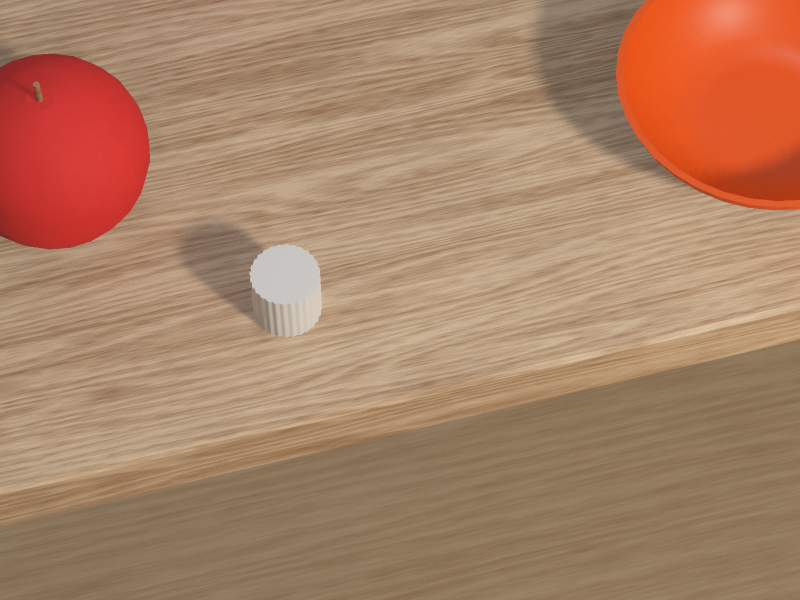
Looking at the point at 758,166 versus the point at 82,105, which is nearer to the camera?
the point at 82,105

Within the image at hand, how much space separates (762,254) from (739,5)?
0.377 feet

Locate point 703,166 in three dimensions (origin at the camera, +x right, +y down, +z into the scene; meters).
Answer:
(0.125, -0.055, 0.995)

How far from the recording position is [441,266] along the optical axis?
0.978m

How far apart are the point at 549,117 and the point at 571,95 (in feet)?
0.049

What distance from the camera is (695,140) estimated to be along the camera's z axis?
1.004 m

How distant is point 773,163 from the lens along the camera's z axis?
998mm

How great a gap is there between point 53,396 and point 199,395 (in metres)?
0.057

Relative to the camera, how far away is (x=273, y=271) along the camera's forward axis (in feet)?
3.106

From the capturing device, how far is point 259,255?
0.950 meters

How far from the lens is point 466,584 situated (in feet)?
5.241

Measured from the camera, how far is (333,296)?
971mm

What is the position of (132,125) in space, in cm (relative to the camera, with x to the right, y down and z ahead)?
(-10.5, -6.8, 94.7)

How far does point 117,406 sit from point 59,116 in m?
0.115

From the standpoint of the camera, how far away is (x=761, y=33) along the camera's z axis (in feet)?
3.368

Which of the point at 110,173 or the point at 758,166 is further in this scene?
the point at 758,166

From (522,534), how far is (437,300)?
0.668 metres

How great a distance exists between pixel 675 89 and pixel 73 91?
255mm

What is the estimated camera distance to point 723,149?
39.44 inches

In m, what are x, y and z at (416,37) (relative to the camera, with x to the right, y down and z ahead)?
(0.007, -0.113, 1.036)
